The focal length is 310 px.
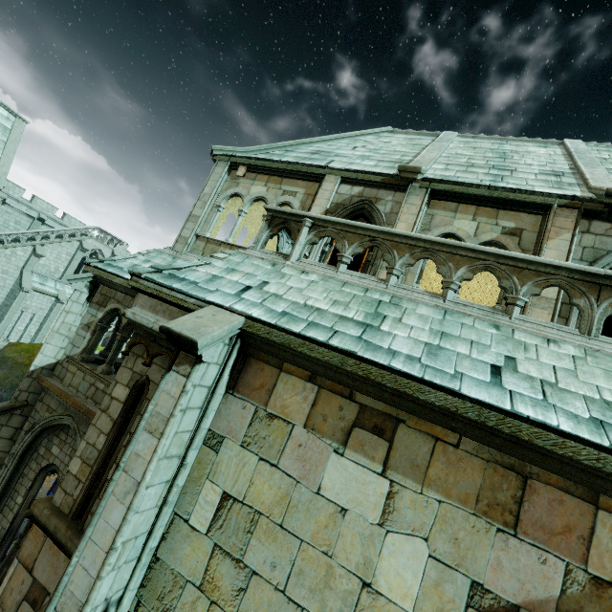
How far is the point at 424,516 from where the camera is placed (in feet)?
11.9

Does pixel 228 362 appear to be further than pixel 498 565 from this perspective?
Yes

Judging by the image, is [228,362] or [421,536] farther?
[228,362]

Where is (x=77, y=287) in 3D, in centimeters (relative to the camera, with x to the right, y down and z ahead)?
(-699, -57, 938)

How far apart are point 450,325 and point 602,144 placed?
1269cm

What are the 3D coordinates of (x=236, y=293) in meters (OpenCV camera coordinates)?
(-1.21, -0.22, 5.32)

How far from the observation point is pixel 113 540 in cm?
388

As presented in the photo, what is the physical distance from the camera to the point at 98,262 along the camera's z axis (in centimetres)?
964

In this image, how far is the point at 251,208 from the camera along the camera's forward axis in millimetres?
10445

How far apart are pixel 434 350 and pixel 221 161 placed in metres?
10.3

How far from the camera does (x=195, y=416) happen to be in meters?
4.55

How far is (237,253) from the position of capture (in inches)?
258

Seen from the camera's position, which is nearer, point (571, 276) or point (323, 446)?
point (323, 446)

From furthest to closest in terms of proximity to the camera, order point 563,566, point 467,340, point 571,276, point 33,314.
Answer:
point 33,314, point 571,276, point 467,340, point 563,566

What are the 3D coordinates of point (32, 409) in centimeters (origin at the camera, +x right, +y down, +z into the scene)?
(-794, 302, 890)

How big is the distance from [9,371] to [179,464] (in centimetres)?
2098

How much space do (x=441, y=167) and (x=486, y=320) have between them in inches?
258

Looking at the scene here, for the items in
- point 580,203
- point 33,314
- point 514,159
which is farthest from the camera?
point 33,314

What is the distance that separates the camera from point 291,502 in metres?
4.11

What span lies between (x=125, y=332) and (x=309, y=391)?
6.91 m

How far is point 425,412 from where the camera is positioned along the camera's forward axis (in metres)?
3.82

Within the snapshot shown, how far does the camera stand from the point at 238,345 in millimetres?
4812

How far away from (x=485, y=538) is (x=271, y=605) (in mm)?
2724
